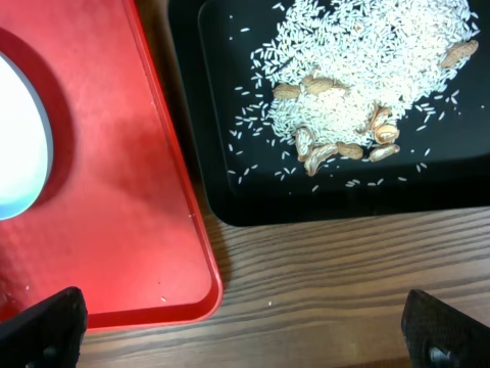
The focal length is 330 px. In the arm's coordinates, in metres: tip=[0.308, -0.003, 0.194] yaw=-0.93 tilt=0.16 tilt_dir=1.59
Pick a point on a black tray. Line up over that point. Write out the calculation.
Black tray: at (488, 170)
Going straight down, the gripper lands at: (276, 148)
Error right in the picture ≈ 0.168 m
Error up in the picture ≈ -0.011 m
Picture right, in the arm's axes = (cos(yaw), sin(yaw)) = (cos(-0.93), sin(-0.93)) = (0.598, -0.802)
Picture up, in the arm's axes = (-sin(yaw), cos(yaw)) = (0.802, 0.598)
Move = error right × picture right + error up × picture up = 0.168 × (0.598, -0.802) + (-0.011) × (0.802, 0.598) = (0.092, -0.141) m
Goal = tip + move = (0.308, -0.003) + (0.092, -0.141) = (0.400, -0.144) m
Distance to move = √(0.092² + (-0.141)²) = 0.168 m
Lined up before moving (within 0.02 m)? 0.168 ≥ 0.02, so no
